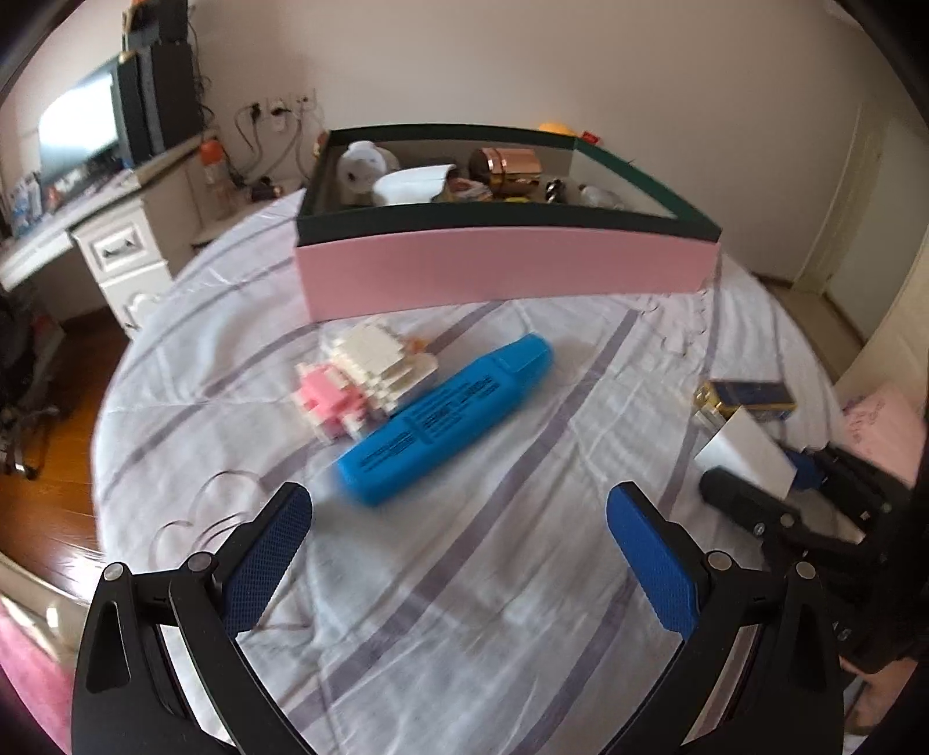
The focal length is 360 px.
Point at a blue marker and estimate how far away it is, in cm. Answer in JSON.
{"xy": [453, 415], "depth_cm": 13.1}
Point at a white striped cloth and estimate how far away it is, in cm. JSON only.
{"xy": [479, 611], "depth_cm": 9.6}
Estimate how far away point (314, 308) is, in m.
0.17
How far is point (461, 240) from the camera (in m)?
0.16
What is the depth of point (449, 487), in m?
0.12
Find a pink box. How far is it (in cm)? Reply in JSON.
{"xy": [446, 266], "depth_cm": 17.3}
